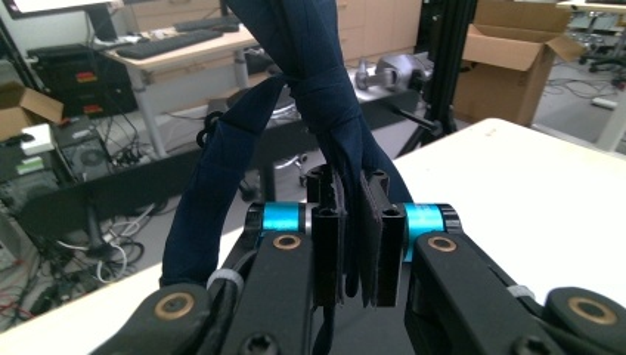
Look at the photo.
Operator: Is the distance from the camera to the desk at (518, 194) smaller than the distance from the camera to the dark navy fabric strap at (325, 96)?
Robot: No
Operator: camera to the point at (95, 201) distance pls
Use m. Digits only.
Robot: 0.153
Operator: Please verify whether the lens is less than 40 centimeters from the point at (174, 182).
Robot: Yes
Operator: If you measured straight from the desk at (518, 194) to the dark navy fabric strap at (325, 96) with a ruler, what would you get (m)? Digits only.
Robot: 0.451
